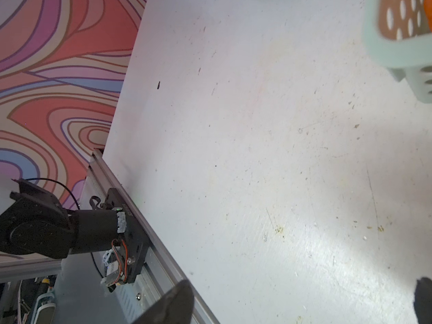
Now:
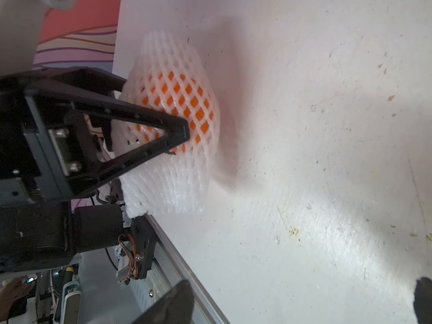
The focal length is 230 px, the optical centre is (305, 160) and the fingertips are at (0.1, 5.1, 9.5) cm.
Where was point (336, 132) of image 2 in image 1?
[317, 150]
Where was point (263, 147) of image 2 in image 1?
[258, 160]
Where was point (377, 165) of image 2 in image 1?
[346, 175]
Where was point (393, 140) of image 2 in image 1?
[357, 157]
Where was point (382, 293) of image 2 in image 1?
[346, 275]
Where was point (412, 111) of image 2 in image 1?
[371, 136]
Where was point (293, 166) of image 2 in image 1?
[282, 175]
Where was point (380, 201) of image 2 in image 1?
[347, 202]
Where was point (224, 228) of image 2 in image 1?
[218, 230]
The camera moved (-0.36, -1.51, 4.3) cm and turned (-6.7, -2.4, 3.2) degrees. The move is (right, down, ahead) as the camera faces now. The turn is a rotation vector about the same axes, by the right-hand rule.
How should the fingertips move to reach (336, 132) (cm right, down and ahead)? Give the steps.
In image 1: (317, 150)
Lens distortion: small, but non-square pixels can throw off triangulation
Depth by eye: about 15.6 cm
Right of the camera = (x - centre x) * depth / focal length = (336 - 305) * 15.6 / 230 = 2.1 cm
Down from the camera = (y - centre y) * depth / focal length = (132 - 160) * 15.6 / 230 = -1.9 cm
From the fingertips = (right, down, depth) - fingertips = (2.1, -1.9, 15.6) - (0.1, 5.1, 9.5) = (2.0, -7.0, 6.1) cm
Would closing now pinch that exact spot? no
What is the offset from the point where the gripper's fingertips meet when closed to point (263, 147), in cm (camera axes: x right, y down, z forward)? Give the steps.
In image 1: (258, 160)
Lens distortion: small
Without the rotation = (258, 160) rotated by (6.7, 2.4, -3.2) degrees = (267, 135)
Parallax in y = 135 - 147 = -12 px
Pixels from centre = 135 - 160 = -25 px
Depth = (focal length * move down - pixels from centre * move ahead) / parallax = (230 * (-1.51) - (-25) * 4.3) / (-12) = (-347.3 - (-107.5)) / (-12) = -239.8 / (-12) = 20.0 cm
Right of the camera = (x - centre x) * depth / focal length = (263 - 305) * 20.0 / 230 = -3.7 cm
Down from the camera = (y - centre y) * depth / focal length = (147 - 160) * 20.0 / 230 = -1.1 cm
From the fingertips = (right, down, depth) - fingertips = (-3.7, -1.1, 20.0) - (0.1, 5.1, 9.5) = (-3.8, -6.2, 10.5) cm
Would closing now pinch that exact spot? no
